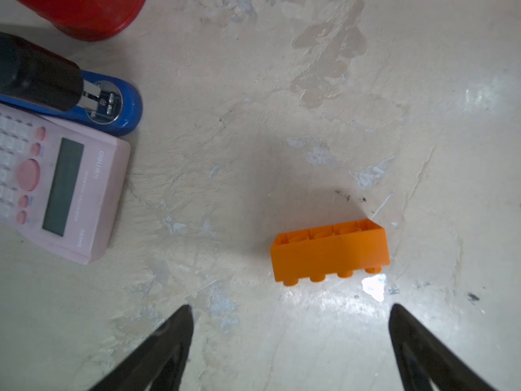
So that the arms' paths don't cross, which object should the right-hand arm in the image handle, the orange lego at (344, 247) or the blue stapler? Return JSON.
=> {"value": "the orange lego"}
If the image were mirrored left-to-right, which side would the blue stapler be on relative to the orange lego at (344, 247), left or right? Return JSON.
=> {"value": "right"}
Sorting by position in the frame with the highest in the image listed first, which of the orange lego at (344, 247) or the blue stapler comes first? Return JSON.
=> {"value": "the blue stapler"}
